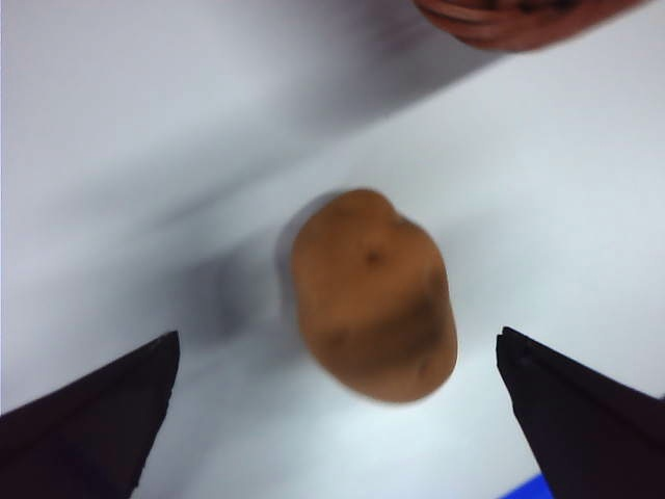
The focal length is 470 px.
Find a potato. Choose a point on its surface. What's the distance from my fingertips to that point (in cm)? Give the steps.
Where the fingertips would meet: at (340, 345), depth ~ 13.3 cm
Potato: at (373, 294), depth ~ 18.8 cm
Forward = object depth - fingertip depth = 18.8 - 13.3 = 5.5 cm
Right of the fingertips ~ 1.3 cm
Down from the fingertips ~ -0.9 cm
Total distance = sqrt(forward**2 + right**2 + down**2) = sqrt(5.5**2 + 1.3**2 + (-0.9)**2) = 5.7 cm
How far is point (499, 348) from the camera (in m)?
0.13
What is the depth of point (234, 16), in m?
0.26
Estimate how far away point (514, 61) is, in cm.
26.4
